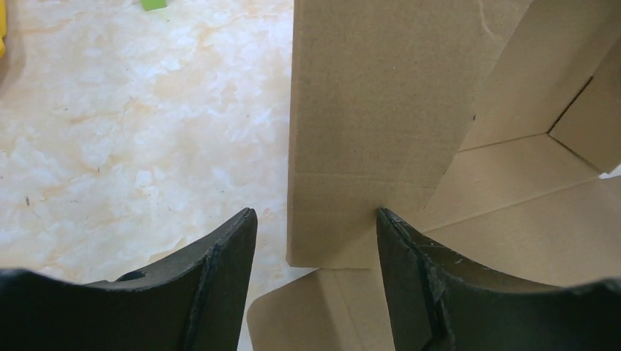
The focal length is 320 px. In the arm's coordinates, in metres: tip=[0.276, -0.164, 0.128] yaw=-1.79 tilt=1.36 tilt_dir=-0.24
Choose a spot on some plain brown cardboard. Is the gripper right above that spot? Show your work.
Plain brown cardboard: pixel (587, 129)
Going straight down, the gripper lands at: (313, 230)
Error right in the picture ≈ 0.238 m
Error up in the picture ≈ 0.107 m
Picture right, in the arm's axes = (cos(yaw), sin(yaw)) = (cos(-1.79), sin(-1.79)) = (-0.217, -0.976)
Picture up, in the arm's axes = (-sin(yaw), cos(yaw)) = (0.976, -0.217)
Move = error right · picture right + error up · picture up = 0.238 · (-0.217, -0.976) + 0.107 · (0.976, -0.217) = (0.053, -0.256) m
Target = tip + move = (0.276, -0.164) + (0.053, -0.256) = (0.329, -0.420) m
Length of the move = √(0.053² + (-0.256)²) = 0.261 m
Lined up (within 0.02 m)? 0.261 ≥ 0.02, so no
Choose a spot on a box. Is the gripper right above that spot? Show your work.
Box: pixel (523, 208)
Going straight down, the gripper lands at: (313, 230)
Error right in the picture ≈ 0.178 m
Error up in the picture ≈ 0.044 m
Picture right, in the arm's axes = (cos(yaw), sin(yaw)) = (cos(-1.79), sin(-1.79)) = (-0.217, -0.976)
Picture up, in the arm's axes = (-sin(yaw), cos(yaw)) = (0.976, -0.217)
Move = error right · picture right + error up · picture up = 0.178 · (-0.217, -0.976) + 0.044 · (0.976, -0.217) = (0.004, -0.183) m
Target = tip + move = (0.276, -0.164) + (0.004, -0.183) = (0.280, -0.347) m
Length of the move = √(0.004² + (-0.183)²) = 0.183 m
Lined up (within 0.02 m)? 0.183 ≥ 0.02, so no
